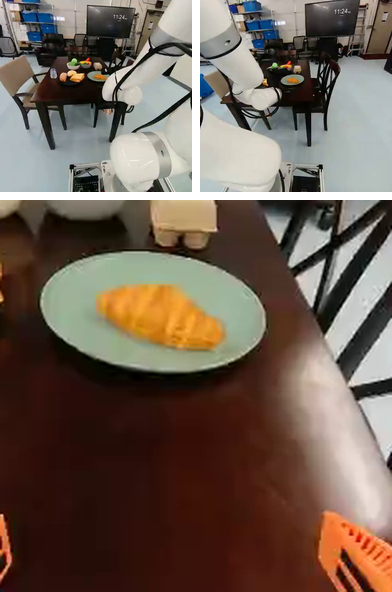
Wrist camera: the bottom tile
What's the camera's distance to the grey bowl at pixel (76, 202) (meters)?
0.579
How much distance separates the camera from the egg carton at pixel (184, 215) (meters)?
0.563
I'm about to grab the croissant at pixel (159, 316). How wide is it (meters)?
0.065
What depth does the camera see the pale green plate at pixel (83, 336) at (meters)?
0.404
